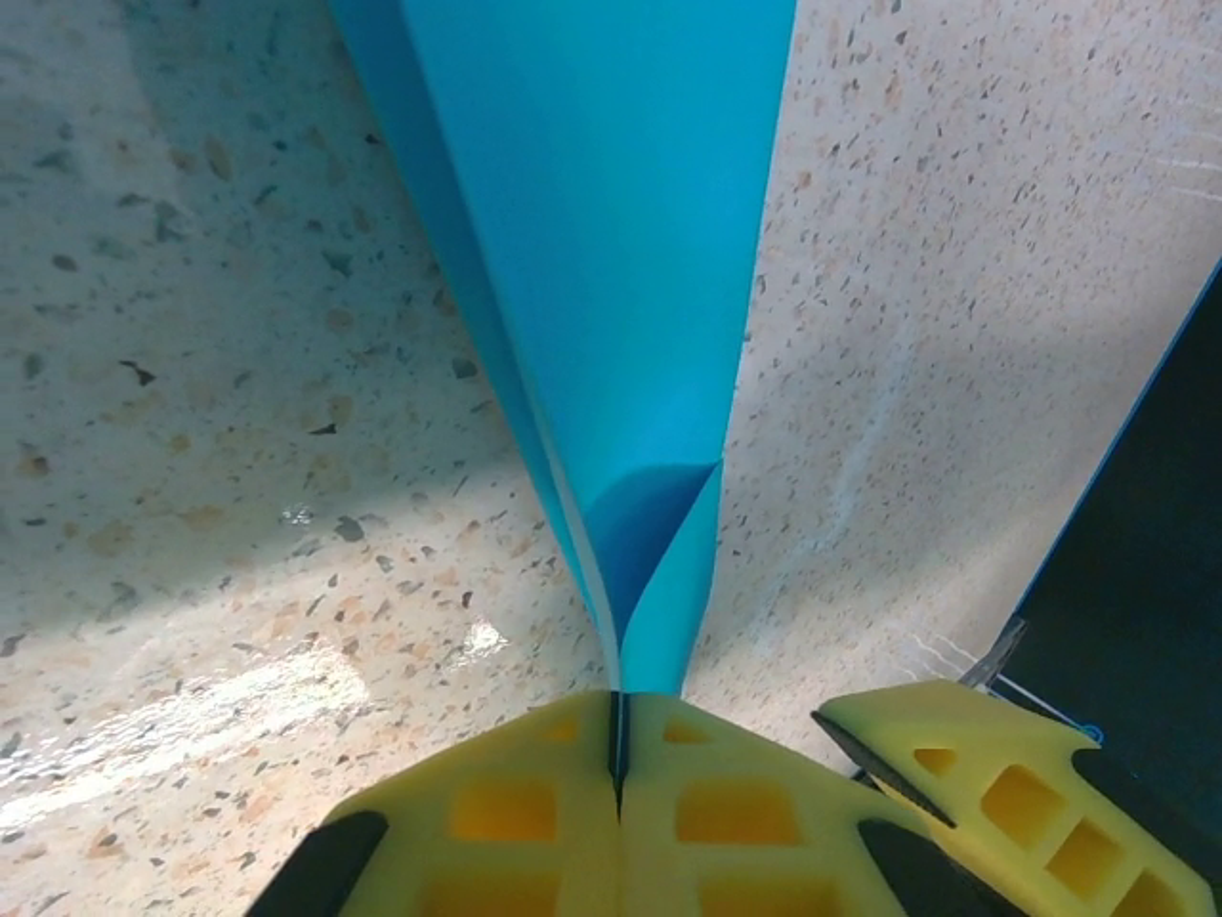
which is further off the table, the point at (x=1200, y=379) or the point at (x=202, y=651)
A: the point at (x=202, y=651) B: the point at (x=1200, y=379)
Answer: B
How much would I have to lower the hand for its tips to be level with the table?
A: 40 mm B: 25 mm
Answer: A
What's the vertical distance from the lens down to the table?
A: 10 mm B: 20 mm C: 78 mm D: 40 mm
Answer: C
